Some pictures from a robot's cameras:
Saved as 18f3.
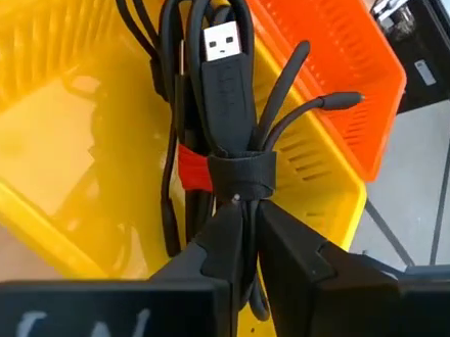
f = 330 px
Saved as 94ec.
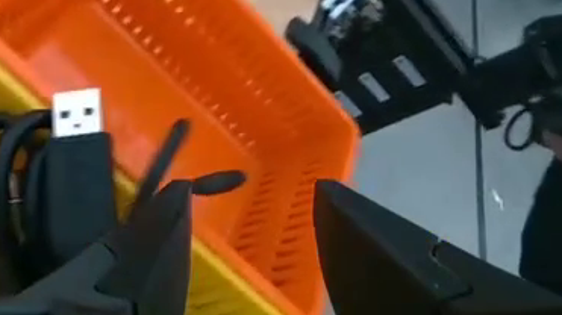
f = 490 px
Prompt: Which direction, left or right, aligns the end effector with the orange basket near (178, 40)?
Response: Left.

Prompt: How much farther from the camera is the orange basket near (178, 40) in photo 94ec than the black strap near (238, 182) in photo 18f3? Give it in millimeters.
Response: 153 mm.

